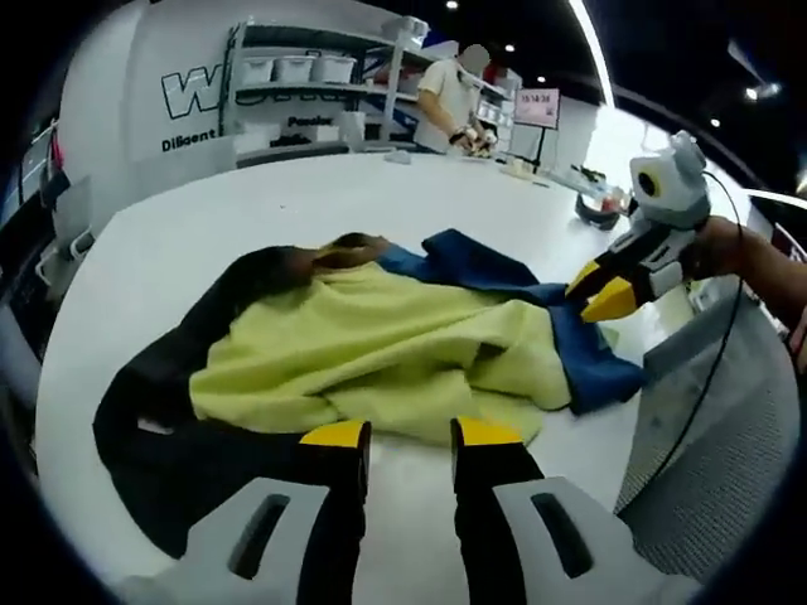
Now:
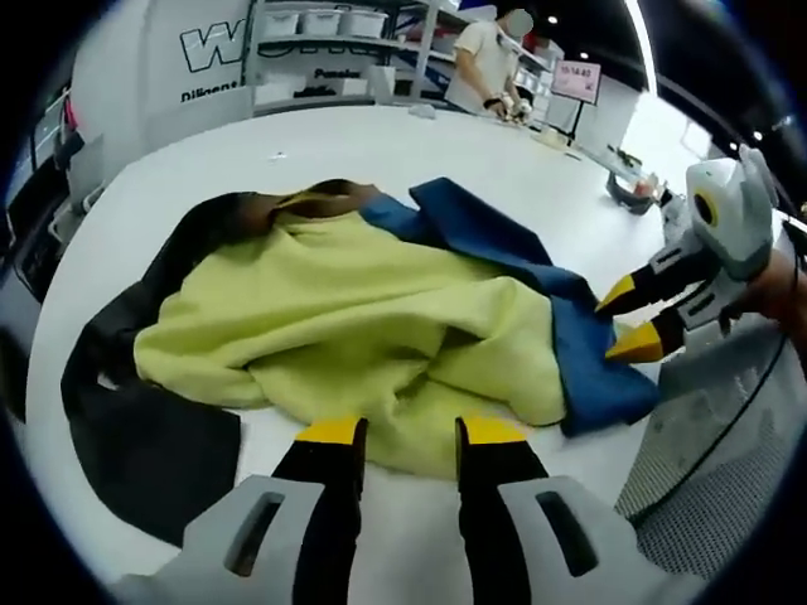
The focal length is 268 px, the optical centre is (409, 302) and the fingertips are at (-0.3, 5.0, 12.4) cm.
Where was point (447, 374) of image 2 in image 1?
[483, 381]
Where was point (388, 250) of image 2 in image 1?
[415, 290]
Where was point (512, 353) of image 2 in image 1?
[528, 357]
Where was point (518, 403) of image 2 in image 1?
[537, 396]
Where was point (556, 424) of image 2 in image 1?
[566, 407]
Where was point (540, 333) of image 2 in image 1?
[545, 339]
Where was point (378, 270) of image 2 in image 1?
[412, 307]
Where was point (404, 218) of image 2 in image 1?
[417, 264]
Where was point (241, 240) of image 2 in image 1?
[284, 289]
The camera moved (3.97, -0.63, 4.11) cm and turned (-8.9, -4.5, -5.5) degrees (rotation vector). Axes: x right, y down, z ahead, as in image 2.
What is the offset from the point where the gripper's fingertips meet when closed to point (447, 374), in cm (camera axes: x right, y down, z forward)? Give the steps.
Same point in image 1: (483, 381)
Lens distortion: too large to triangulate
Depth ≈ 13.6 cm
Right of the camera ≈ 2.0 cm
Down from the camera ≈ 3.8 cm
Offset = (right, down, depth) - fingertips = (2.0, 3.8, 13.6) - (-0.3, 5.0, 12.4) = (2.3, -1.2, 1.2) cm
Between the fingers? maybe
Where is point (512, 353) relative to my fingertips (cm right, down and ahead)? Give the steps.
Same point in image 1: (528, 357)
Lens distortion: too large to triangulate
Depth ≈ 13.0 cm
Right of the camera ≈ 5.4 cm
Down from the camera ≈ 2.6 cm
Offset = (right, down, depth) - fingertips = (5.4, 2.6, 13.0) - (-0.3, 5.0, 12.4) = (5.7, -2.4, 0.6) cm
Between the fingers? no
